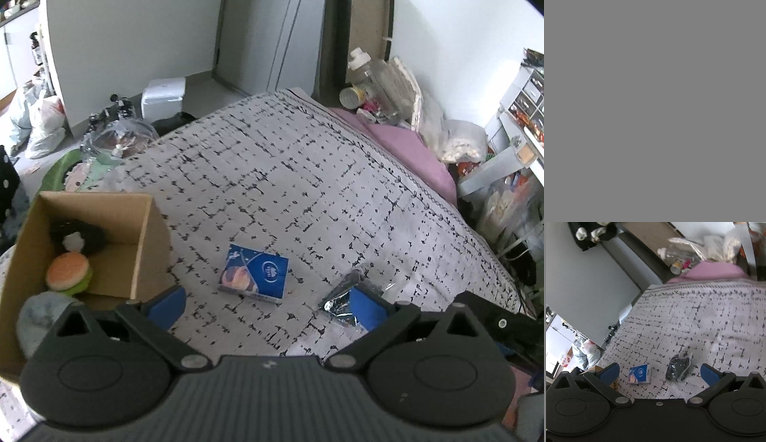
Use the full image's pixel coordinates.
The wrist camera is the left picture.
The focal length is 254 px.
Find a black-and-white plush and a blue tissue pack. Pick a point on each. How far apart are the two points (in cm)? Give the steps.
Black-and-white plush: pixel (77, 238), depth ≈ 22.8 cm
Blue tissue pack: pixel (254, 275), depth ≈ 26.7 cm
Difference across the image ≈ 20.5 cm
Depth difference = 26.7 - 22.8 = 3.9 cm
Total distance = √(difference across the image² + depth difference²) = √(20.5² + 3.9²) = 20.9 cm
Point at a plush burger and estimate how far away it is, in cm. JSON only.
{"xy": [70, 272], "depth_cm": 20.6}
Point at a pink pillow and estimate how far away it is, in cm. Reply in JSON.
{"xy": [408, 150], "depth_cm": 49.1}
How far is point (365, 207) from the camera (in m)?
0.37
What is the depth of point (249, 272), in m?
0.27
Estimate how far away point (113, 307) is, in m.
0.23
